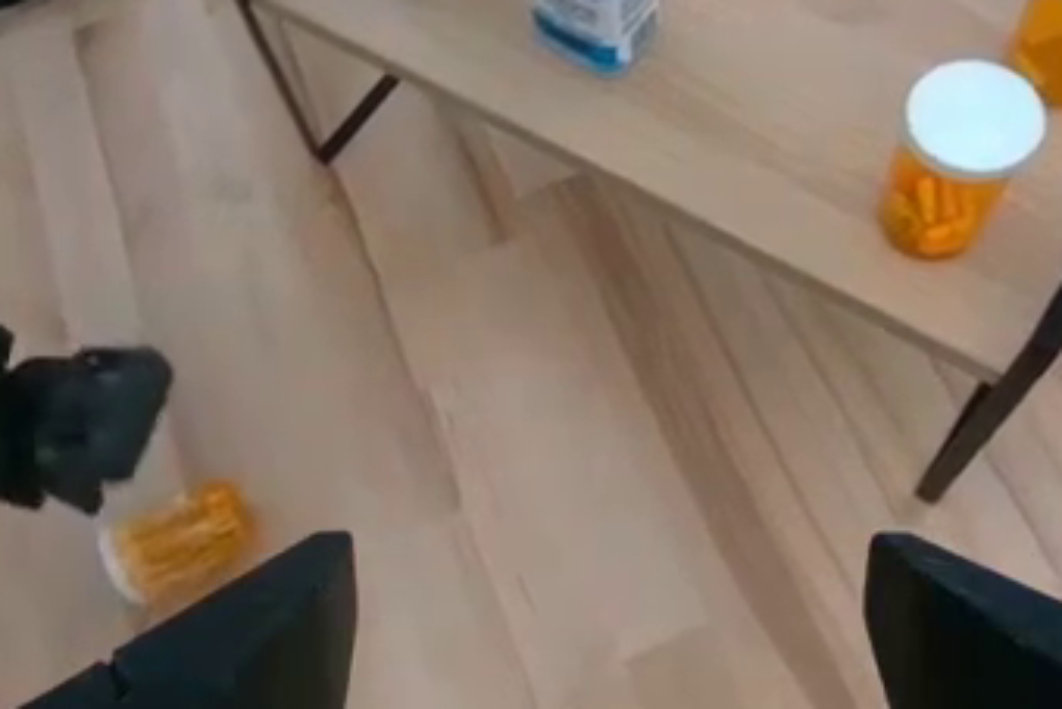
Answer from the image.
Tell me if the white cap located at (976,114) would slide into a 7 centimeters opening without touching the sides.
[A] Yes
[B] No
[A] Yes
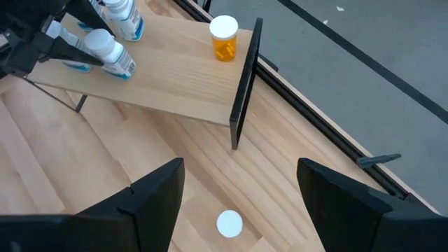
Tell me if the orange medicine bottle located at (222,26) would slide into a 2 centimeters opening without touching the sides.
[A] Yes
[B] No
[B] No
